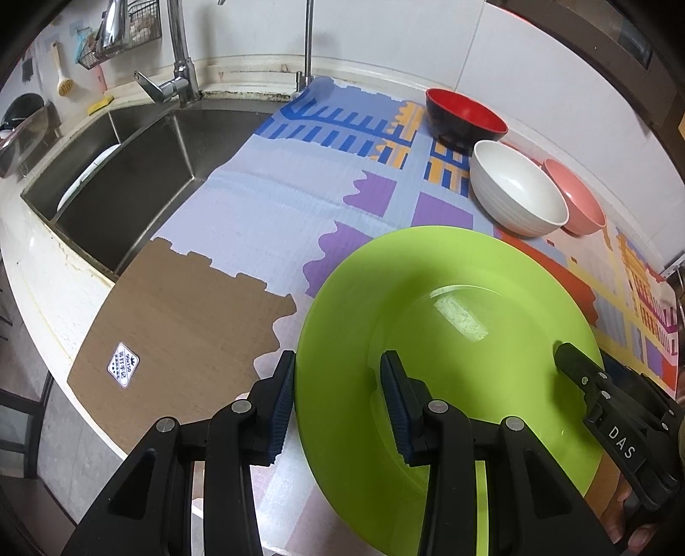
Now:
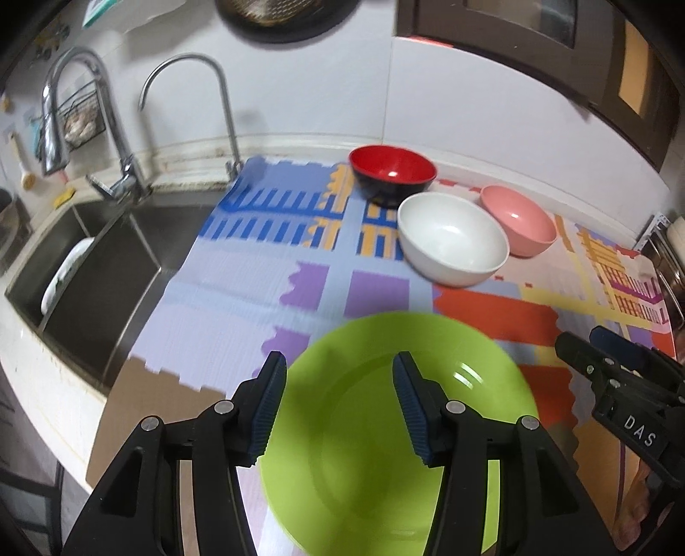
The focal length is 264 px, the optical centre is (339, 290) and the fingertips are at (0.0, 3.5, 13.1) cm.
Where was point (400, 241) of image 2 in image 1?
[468, 178]
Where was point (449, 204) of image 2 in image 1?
[518, 160]
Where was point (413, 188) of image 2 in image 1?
[486, 136]
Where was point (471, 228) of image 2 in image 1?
[534, 187]
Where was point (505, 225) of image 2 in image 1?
[565, 195]
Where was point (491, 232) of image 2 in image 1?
[553, 196]
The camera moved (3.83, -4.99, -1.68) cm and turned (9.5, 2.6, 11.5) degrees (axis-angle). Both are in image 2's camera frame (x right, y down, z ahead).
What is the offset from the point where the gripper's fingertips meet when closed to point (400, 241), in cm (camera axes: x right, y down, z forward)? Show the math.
In image 1: (468, 178)
Lens distortion: too large to triangulate
Depth ≈ 26.6 cm
Right of the camera ≈ 6.3 cm
Down from the camera ≈ -5.1 cm
Offset = (right, down, depth) - fingertips = (6.3, -5.1, 26.6) - (0.0, 3.5, 13.1) = (6.3, -8.6, 13.5) cm
Between the fingers? no
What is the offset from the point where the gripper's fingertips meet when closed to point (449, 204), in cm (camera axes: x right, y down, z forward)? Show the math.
In image 1: (518, 160)
Lens distortion: too large to triangulate
Depth ≈ 28.7 cm
Right of the camera ≈ 13.3 cm
Down from the camera ≈ -10.5 cm
Offset = (right, down, depth) - fingertips = (13.3, -10.5, 28.7) - (0.0, 3.5, 13.1) = (13.3, -14.0, 15.6) cm
Between the fingers? no
